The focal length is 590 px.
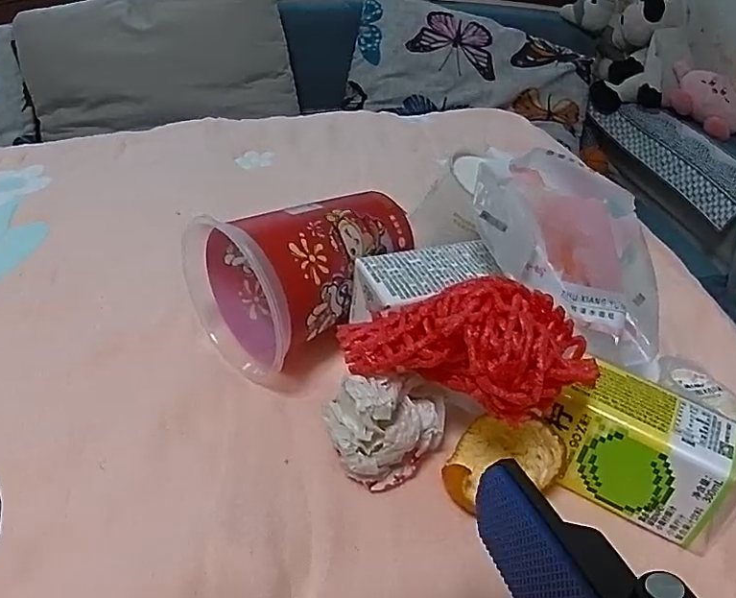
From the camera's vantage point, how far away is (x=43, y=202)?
0.476 m

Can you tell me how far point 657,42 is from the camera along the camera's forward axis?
1.219 metres

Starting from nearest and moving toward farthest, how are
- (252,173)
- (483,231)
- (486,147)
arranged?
(483,231), (252,173), (486,147)

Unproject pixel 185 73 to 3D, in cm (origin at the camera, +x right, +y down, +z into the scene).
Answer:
(-36.4, -47.6, 113.0)

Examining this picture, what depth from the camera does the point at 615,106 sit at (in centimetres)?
133.2

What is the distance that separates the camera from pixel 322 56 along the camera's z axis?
127.9 centimetres

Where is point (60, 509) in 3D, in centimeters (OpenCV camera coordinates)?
(-13.6, 9.8, 23.1)

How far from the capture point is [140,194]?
49.1 cm

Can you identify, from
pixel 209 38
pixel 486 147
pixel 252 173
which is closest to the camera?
pixel 252 173

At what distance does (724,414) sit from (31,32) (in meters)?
1.365

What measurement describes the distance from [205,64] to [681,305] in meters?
1.051

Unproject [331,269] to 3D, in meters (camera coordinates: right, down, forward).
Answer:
(-0.018, -0.015, 0.296)

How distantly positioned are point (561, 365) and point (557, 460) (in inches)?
1.96

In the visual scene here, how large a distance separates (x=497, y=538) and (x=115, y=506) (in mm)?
195

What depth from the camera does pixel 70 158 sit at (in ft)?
1.823

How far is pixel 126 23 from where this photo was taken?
107.9 centimetres

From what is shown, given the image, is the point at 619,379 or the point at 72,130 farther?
the point at 72,130

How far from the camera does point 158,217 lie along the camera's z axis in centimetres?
46.0

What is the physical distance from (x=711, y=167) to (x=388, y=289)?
1.093m

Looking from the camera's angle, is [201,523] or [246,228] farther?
[246,228]

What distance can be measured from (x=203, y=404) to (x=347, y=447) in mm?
95

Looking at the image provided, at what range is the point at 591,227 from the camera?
28.3cm
